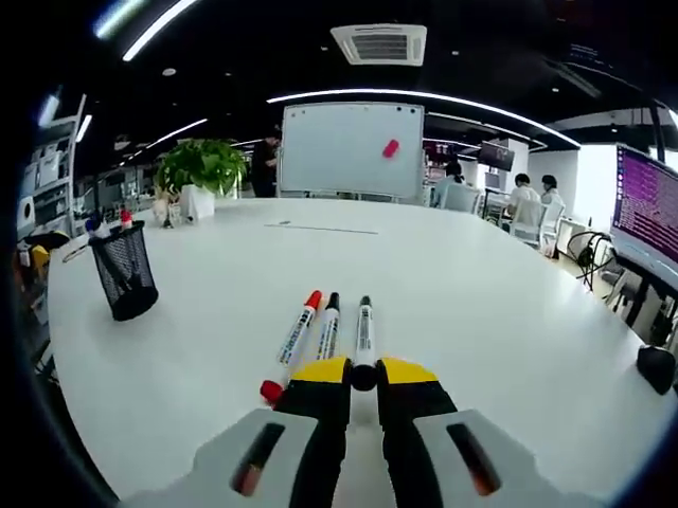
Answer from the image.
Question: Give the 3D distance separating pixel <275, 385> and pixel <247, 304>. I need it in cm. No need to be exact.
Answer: About 13 cm.

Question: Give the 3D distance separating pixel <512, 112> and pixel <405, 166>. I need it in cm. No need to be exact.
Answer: About 390 cm.

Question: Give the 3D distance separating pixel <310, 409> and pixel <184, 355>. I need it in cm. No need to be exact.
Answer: About 15 cm.

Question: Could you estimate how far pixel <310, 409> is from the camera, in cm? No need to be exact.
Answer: About 6 cm from the camera.

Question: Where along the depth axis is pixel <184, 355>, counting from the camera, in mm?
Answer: Estimated at 135 mm.

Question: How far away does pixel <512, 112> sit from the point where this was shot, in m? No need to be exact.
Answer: Maybe 2.81 m.

